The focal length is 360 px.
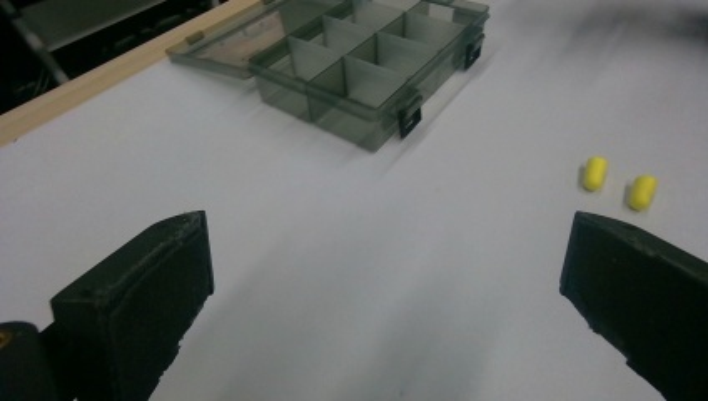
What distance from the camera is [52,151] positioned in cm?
30.7

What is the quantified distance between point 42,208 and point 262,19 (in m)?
0.305

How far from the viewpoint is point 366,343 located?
0.196 metres

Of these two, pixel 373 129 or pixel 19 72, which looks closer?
pixel 373 129

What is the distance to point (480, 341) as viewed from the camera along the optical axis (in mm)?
193

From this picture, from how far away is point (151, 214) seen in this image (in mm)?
258

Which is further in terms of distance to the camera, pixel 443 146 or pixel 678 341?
pixel 443 146

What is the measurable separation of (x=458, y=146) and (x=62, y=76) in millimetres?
1630

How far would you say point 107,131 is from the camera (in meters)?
0.320

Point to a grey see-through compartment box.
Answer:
(368, 76)

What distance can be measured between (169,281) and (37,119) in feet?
1.262

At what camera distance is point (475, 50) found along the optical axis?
334 mm

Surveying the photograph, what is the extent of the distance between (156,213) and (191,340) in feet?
0.341

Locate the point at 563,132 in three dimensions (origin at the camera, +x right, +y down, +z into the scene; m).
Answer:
(0.168, -0.055, 0.290)

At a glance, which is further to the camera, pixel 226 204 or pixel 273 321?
pixel 226 204

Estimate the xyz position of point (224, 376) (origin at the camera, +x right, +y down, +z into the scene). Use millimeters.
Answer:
(-68, 92, 188)

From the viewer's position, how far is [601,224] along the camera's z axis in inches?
3.05

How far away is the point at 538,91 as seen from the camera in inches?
12.80
